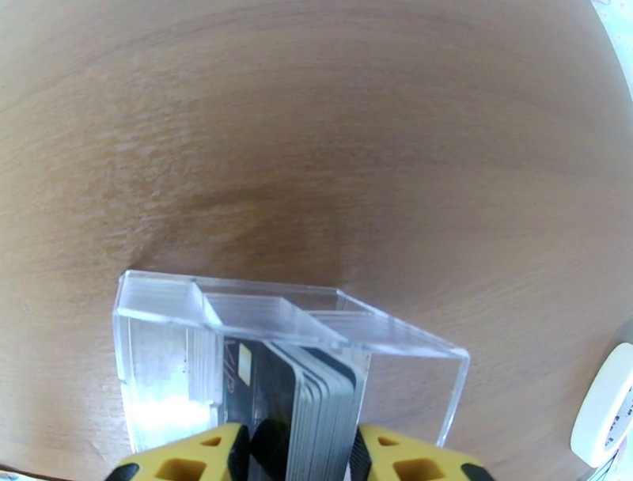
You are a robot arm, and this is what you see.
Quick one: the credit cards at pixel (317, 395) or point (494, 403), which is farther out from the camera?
point (494, 403)
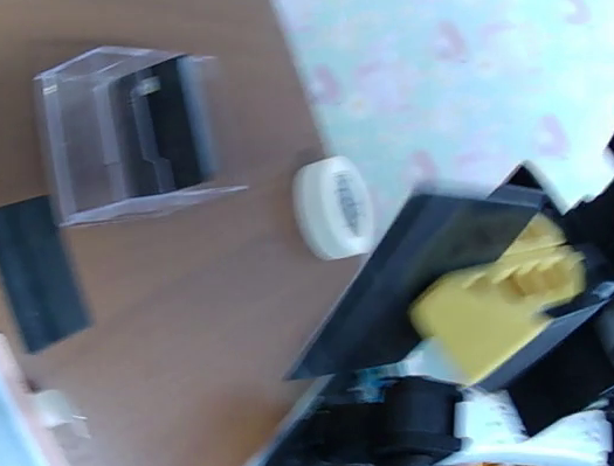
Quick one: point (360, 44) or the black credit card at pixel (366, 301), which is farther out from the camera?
point (360, 44)
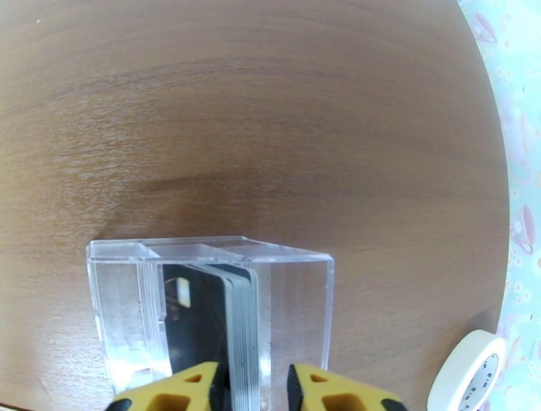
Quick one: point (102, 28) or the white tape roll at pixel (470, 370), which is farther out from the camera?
white tape roll at pixel (470, 370)
